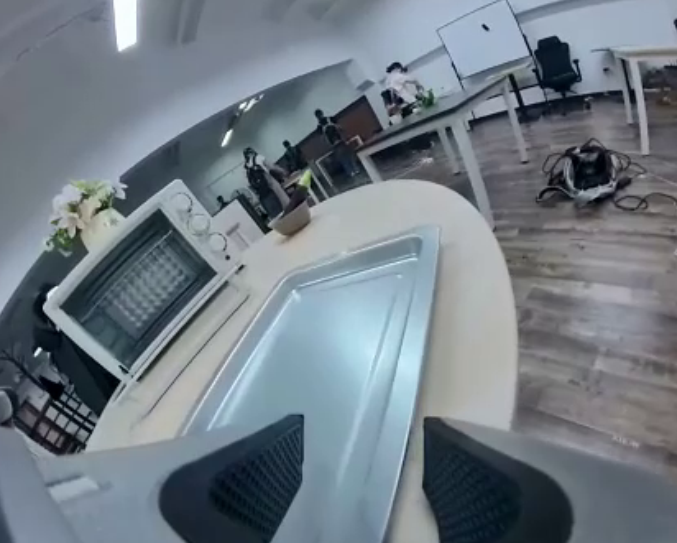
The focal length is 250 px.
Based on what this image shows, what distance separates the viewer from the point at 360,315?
204mm

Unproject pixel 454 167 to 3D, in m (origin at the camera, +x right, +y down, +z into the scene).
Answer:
(1.211, -1.140, 2.407)

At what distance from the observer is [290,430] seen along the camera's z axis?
0.090 m

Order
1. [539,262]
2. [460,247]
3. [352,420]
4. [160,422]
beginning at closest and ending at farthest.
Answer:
[352,420]
[460,247]
[160,422]
[539,262]

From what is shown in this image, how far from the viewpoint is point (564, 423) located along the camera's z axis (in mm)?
471

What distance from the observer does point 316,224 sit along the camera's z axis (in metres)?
0.542

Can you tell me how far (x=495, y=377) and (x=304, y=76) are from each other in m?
5.185

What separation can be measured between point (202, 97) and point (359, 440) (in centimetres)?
424.7

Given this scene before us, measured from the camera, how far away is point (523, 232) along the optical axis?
1176mm

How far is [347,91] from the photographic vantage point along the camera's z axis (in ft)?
15.827

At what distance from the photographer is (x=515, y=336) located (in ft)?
0.366

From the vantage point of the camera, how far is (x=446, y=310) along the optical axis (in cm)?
15.4

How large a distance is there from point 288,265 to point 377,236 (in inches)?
7.09

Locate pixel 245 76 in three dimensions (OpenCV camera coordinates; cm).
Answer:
(-144.6, -296.5, 322.6)

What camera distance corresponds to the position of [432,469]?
0.260 feet

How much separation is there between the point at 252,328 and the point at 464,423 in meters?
0.243

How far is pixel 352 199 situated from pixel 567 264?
1048 mm

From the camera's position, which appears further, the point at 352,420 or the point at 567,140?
the point at 567,140

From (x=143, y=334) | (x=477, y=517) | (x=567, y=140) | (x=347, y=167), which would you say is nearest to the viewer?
(x=477, y=517)

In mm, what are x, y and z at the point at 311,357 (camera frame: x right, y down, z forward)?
(-23, 70, 195)

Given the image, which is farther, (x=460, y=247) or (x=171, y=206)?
(x=171, y=206)

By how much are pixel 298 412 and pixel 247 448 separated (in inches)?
3.84
